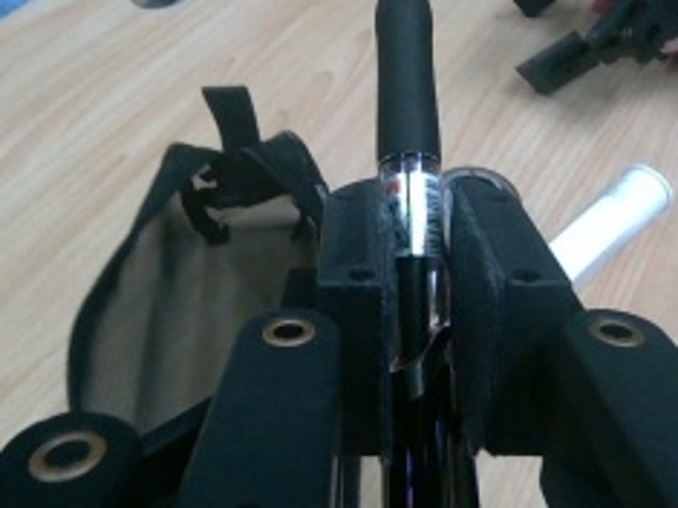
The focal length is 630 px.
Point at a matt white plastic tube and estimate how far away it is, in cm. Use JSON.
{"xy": [636, 197], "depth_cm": 28.5}
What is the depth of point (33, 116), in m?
0.385
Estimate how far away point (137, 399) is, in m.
0.263
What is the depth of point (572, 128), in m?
0.348
